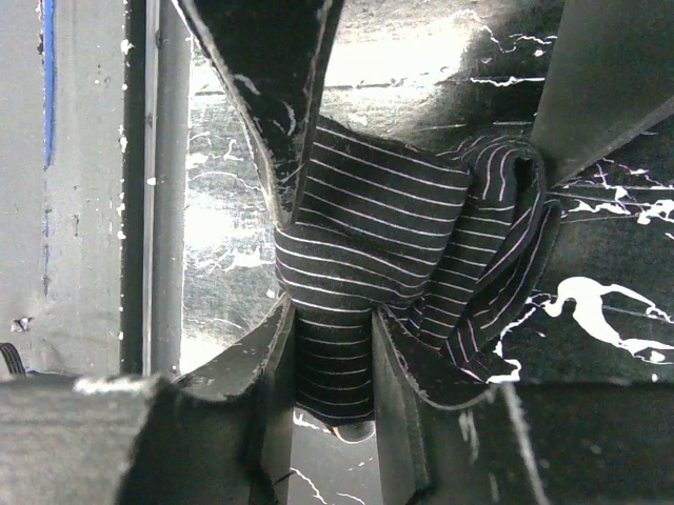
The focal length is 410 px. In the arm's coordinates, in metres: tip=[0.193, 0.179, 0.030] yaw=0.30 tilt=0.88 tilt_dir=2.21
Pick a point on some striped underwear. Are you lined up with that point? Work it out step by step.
Striped underwear: pixel (440, 239)
Going straight down, the gripper lands at: (360, 299)
Error right in the picture ≈ 0.038 m
Error up in the picture ≈ 0.026 m
Picture right, in the arm's axes = (cos(yaw), sin(yaw)) = (cos(0.30), sin(0.30)) = (0.955, 0.296)
Picture up, in the arm's axes = (-sin(yaw), cos(yaw)) = (-0.296, 0.955)
Move = error right · picture right + error up · picture up = 0.038 · (0.955, 0.296) + 0.026 · (-0.296, 0.955) = (0.029, 0.036) m
New position = tip + move = (0.193, 0.179) + (0.029, 0.036) = (0.222, 0.215) m
Distance to move = √(0.029² + 0.036²) = 0.046 m
Lined up (within 0.02 m)? 0.046 ≥ 0.02, so no
